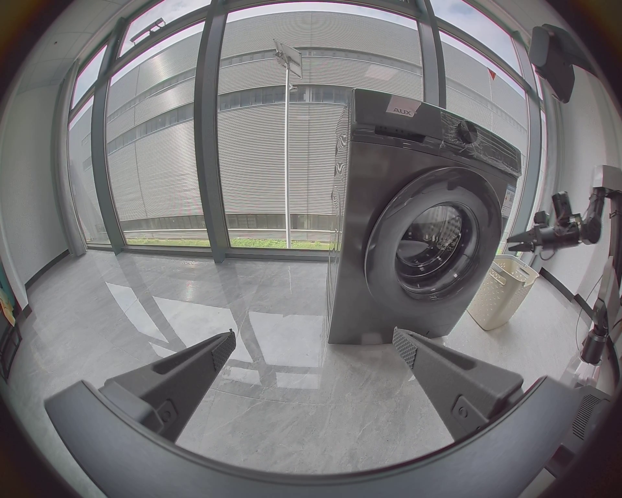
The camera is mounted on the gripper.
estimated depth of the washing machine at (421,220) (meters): 0.39
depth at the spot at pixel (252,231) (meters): 1.26
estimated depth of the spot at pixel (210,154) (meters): 0.91
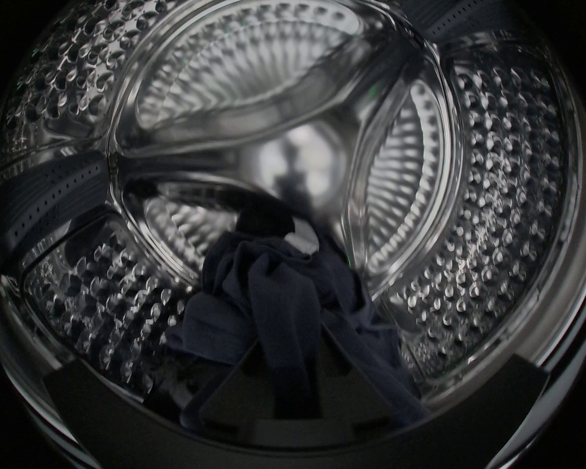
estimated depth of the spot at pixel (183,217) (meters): 0.18
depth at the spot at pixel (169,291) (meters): 0.19
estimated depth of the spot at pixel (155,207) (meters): 0.17
